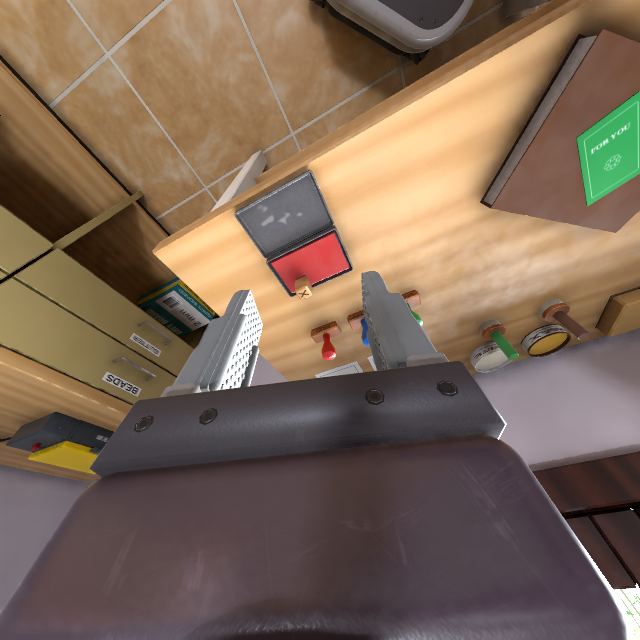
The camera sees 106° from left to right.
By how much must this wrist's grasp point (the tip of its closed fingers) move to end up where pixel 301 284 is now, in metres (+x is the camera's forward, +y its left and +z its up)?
(0.196, 0.020, 0.039)

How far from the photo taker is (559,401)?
51.9 cm

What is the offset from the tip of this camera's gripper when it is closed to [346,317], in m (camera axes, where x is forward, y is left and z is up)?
(0.297, -0.056, -0.008)

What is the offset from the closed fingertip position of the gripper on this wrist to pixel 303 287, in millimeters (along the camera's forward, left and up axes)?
(190, 16, 34)

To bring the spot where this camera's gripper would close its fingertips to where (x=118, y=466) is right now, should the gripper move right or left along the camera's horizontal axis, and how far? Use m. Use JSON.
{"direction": "left", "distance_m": 0.039}

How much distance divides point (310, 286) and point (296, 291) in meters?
0.026

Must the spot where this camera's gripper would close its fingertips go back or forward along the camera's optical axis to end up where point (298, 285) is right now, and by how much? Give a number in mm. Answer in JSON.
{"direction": "forward", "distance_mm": 198}

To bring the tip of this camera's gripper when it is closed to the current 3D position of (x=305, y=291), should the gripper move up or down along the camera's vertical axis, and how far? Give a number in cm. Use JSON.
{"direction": "up", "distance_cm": 2.8}

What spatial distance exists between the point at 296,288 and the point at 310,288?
21 millimetres

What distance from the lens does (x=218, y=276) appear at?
37.1 centimetres

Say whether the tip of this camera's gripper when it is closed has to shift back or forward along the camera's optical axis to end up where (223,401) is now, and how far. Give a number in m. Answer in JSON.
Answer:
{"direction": "back", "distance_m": 0.087}

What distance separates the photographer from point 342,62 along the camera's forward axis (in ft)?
2.604

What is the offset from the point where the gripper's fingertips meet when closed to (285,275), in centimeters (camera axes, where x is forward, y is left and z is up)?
(21.0, 4.5, 5.5)

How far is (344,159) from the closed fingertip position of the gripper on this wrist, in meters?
0.218

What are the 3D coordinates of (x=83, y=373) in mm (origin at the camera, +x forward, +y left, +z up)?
(579, 567, -128)

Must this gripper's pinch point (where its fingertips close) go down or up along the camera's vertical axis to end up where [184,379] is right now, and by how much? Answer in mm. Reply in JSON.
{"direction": "down", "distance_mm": 34}

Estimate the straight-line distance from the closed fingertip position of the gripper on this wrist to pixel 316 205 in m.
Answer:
0.206

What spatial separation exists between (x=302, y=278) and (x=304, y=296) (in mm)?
28

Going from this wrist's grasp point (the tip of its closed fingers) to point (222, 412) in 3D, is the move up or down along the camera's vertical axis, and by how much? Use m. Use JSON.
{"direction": "down", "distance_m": 0.037}

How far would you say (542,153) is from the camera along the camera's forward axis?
269 millimetres
